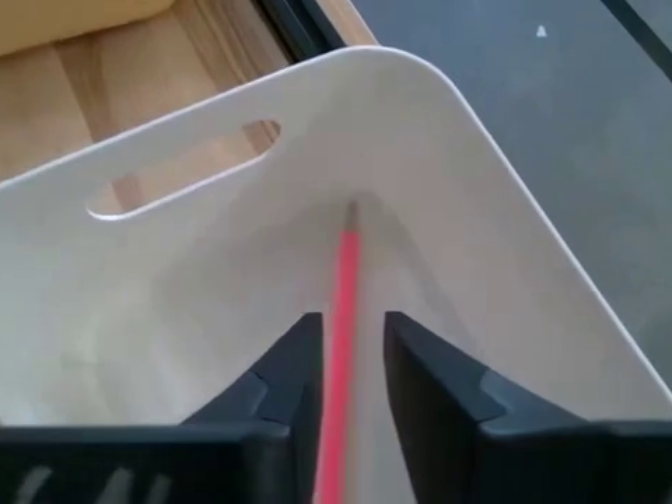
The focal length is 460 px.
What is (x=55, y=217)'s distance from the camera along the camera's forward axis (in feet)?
0.357

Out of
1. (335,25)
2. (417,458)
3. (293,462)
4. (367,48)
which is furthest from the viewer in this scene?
(335,25)

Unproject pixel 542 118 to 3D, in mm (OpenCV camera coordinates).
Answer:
(560, -363, 1255)

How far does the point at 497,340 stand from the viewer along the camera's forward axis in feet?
0.512

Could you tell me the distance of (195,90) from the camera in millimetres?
202

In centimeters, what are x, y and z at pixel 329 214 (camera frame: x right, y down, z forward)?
(-0.3, -1.4, 17.4)

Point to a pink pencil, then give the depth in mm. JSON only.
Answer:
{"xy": [345, 329], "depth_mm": 168}

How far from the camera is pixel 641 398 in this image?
0.109 metres

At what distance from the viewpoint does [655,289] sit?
3.706 ft

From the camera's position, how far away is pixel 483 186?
0.125m

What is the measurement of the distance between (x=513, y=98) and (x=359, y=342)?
127.6cm

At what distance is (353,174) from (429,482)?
0.105 metres

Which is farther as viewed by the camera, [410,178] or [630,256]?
[630,256]

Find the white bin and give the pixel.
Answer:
(28, 336)

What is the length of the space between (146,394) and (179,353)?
1.8 centimetres

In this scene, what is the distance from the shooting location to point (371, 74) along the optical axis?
123mm

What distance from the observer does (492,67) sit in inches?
50.74

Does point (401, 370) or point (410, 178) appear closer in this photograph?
point (401, 370)

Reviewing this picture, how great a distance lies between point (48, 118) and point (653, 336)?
4.110 feet
